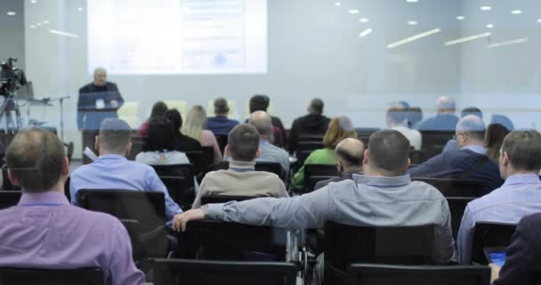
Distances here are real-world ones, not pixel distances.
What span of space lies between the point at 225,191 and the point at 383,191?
3.01 feet

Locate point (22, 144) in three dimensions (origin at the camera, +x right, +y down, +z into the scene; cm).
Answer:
(-76, 1, 171)

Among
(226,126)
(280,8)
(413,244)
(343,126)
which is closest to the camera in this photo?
(413,244)

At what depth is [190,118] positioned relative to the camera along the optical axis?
5.58 m

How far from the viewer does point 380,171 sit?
7.25 ft

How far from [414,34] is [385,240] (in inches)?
327

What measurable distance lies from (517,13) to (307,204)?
7430 mm

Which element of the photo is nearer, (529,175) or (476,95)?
(529,175)

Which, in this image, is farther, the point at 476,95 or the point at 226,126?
the point at 476,95

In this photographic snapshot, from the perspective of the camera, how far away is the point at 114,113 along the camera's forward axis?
27.8 feet

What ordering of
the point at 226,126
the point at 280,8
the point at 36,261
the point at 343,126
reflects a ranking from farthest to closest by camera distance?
1. the point at 280,8
2. the point at 226,126
3. the point at 343,126
4. the point at 36,261

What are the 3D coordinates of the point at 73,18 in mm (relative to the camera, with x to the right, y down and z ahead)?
(-3193, -2011, 8961)

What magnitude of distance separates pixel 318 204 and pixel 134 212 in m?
1.12

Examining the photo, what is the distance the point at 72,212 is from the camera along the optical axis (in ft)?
5.37

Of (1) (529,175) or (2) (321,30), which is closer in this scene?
(1) (529,175)

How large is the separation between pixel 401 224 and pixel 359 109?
805 cm

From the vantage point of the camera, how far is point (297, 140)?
7.02m

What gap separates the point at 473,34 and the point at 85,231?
29.2 ft

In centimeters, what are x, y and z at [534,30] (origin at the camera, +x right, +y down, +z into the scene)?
(372, -157, 779)

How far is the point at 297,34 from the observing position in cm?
980

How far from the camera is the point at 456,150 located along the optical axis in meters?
3.76

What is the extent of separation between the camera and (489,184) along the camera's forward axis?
3.58 metres

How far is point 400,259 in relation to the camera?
6.72 feet
